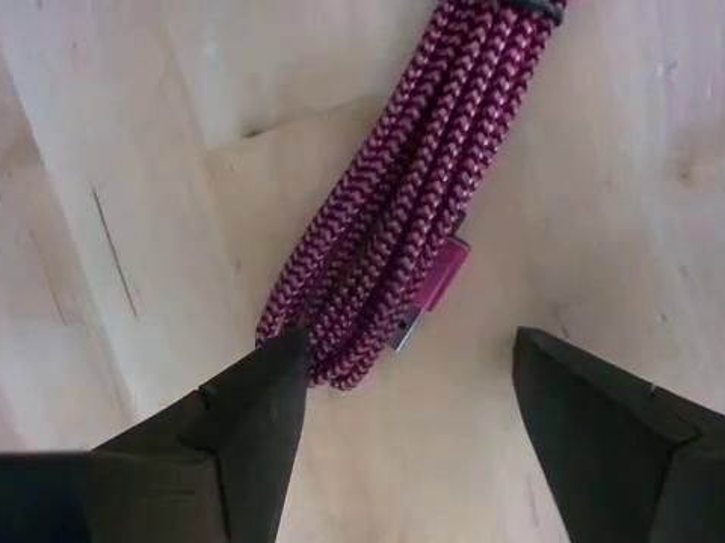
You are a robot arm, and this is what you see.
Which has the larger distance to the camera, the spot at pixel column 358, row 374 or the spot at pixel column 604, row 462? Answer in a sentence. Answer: Of the pair the spot at pixel column 358, row 374 and the spot at pixel column 604, row 462, the one farther out is the spot at pixel column 358, row 374.
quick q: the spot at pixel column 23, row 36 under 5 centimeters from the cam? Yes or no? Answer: no
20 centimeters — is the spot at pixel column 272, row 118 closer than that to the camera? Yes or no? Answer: yes
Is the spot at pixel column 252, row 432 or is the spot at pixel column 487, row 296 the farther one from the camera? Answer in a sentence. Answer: Of the spot at pixel column 252, row 432 and the spot at pixel column 487, row 296, the camera is farther from the spot at pixel column 487, row 296.
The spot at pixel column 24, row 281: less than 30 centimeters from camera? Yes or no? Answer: yes
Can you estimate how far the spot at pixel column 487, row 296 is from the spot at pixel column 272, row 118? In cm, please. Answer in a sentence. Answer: The vector from the spot at pixel column 272, row 118 to the spot at pixel column 487, row 296 has a length of 5.9 centimeters.
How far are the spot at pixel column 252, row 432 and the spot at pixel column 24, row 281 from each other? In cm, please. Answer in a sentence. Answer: The real-world distance between the spot at pixel column 252, row 432 and the spot at pixel column 24, row 281 is approximately 10.0 centimeters.
